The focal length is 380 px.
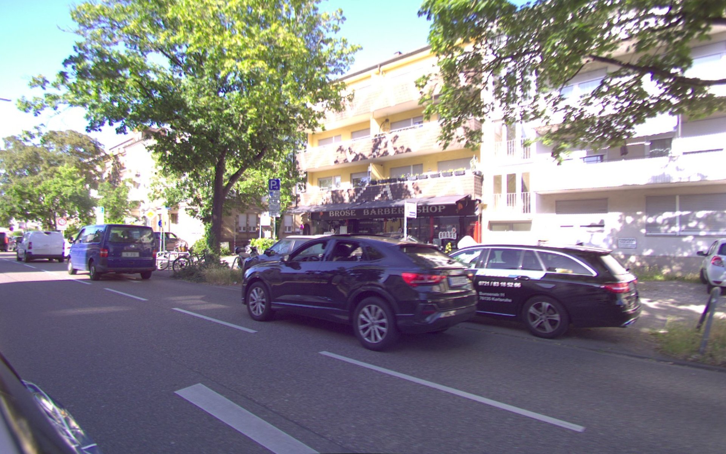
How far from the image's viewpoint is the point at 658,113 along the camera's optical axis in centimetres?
724

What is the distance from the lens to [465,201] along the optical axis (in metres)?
19.4

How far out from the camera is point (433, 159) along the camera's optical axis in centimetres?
2112

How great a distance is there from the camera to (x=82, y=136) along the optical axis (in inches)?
2035

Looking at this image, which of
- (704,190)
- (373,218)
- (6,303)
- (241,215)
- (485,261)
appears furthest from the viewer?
(241,215)

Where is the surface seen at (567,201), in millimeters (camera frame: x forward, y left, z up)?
(16741, -9337, 1029)

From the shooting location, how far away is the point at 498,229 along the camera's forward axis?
18.7 m

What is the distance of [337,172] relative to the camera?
26.1 m

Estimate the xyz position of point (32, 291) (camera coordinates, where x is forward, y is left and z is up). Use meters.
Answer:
(9.50, 8.19, -1.61)

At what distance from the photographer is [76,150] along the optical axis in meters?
51.2

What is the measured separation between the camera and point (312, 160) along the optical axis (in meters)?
25.6

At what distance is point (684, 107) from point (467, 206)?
12.2m

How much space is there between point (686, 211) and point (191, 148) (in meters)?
18.1

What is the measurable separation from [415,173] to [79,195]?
27.0 metres

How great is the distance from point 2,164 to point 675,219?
2390 inches

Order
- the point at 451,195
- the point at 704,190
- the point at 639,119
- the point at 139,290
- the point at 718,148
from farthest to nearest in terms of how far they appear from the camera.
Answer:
the point at 451,195
the point at 704,190
the point at 718,148
the point at 139,290
the point at 639,119

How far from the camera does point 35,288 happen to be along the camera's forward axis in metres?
10.0

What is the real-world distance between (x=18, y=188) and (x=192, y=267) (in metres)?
40.0

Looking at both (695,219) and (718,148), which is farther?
(695,219)

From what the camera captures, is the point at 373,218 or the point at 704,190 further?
the point at 373,218

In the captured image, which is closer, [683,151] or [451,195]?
[683,151]

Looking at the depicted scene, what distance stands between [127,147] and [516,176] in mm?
49219

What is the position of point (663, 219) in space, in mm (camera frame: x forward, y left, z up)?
(14582, -11819, 226)
